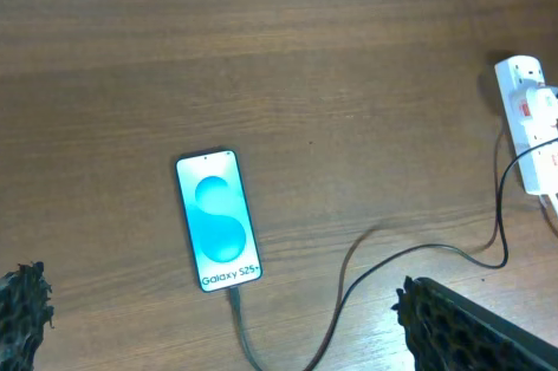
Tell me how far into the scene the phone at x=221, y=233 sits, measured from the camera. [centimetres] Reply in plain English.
In camera coordinates, the phone at x=221, y=233 has a depth of 45.3cm.
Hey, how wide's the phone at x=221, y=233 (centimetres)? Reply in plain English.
A gripper closing on the phone at x=221, y=233 needs an opening of about 7.4cm.
